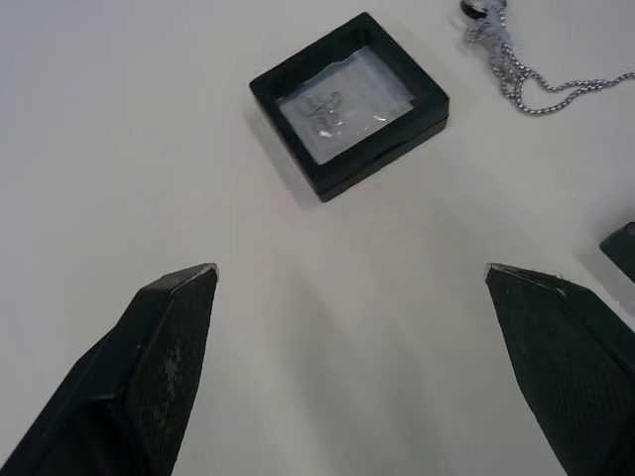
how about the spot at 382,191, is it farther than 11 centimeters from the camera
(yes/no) yes
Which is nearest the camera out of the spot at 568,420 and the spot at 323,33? the spot at 568,420
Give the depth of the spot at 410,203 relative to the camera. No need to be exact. ~17 centimeters
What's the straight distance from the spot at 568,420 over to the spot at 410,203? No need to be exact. ~11 centimeters
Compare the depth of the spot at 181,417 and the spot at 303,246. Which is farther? the spot at 303,246
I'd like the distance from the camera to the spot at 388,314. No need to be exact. ~16 centimeters
